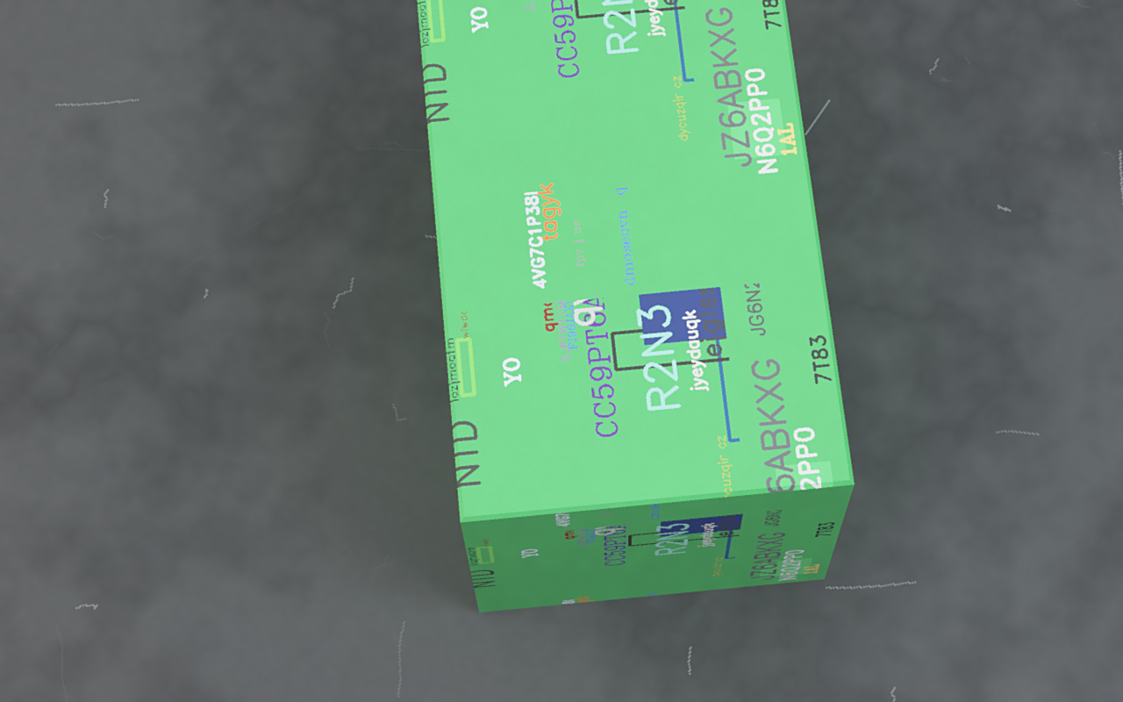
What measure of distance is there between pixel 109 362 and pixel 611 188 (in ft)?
0.453

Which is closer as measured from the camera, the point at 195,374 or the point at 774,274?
the point at 774,274

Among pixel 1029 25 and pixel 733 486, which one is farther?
pixel 1029 25

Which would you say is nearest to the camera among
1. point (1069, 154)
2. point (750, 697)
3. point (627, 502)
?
point (627, 502)

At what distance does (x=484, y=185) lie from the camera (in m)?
0.495

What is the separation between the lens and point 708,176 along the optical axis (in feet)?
1.623

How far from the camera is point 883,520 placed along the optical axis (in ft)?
1.783

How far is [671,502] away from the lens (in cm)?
47.1

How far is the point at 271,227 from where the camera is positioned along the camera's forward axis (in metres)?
0.572

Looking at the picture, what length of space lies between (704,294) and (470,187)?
53mm

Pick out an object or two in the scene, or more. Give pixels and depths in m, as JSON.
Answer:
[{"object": "box", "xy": [631, 298], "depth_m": 0.486}]

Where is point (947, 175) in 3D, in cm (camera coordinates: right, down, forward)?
(9.2, -4.2, 57.3)

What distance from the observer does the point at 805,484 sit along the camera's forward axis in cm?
47.1

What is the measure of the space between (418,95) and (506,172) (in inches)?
3.69

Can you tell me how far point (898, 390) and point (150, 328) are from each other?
0.175 metres

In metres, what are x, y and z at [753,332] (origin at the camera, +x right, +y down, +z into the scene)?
(0.038, -0.004, 0.482)

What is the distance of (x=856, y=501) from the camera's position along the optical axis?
0.545 meters

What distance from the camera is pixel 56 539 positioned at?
21.49 inches
